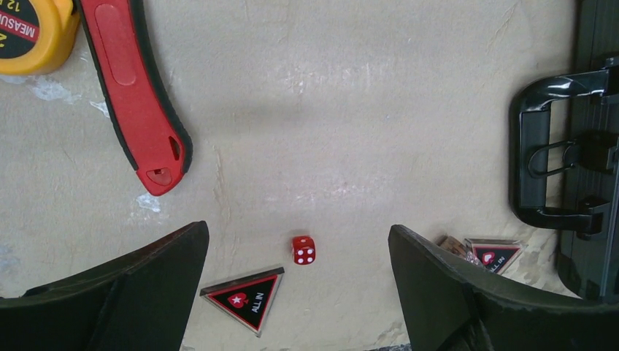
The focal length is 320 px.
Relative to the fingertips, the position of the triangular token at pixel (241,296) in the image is lower.
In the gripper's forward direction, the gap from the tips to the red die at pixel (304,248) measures 4.6cm.
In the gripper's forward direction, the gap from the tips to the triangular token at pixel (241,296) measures 2.1cm.
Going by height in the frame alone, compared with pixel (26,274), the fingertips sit higher.
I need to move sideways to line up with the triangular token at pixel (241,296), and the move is 5.3cm left.
